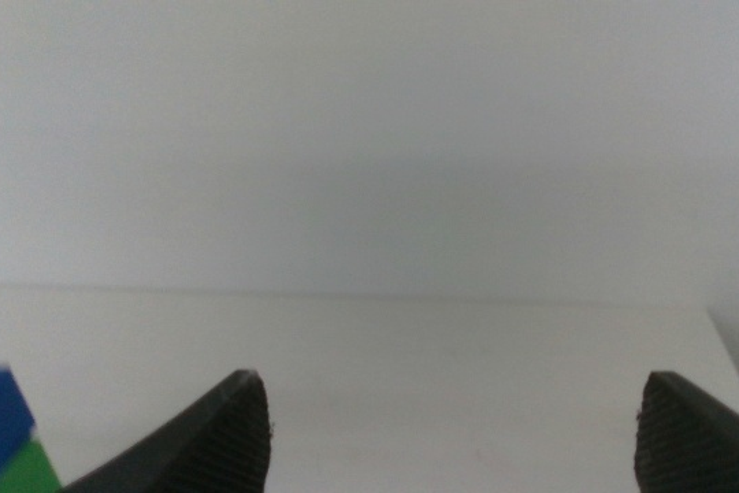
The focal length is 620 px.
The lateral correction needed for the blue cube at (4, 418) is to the left.
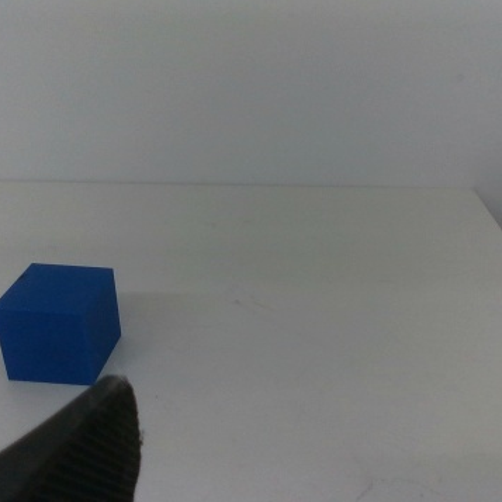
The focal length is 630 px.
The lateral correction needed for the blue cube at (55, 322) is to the left.
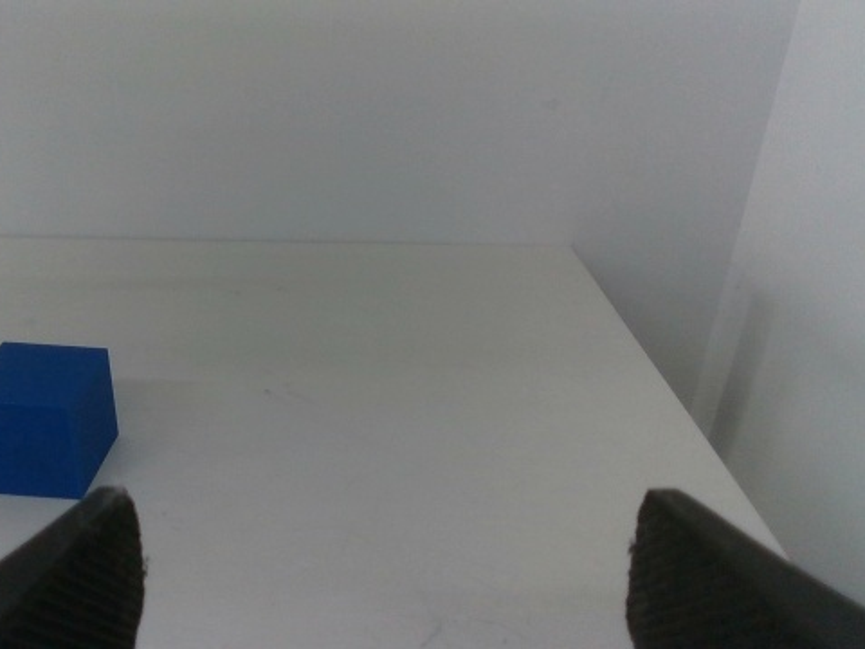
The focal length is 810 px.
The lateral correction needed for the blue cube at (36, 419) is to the left.
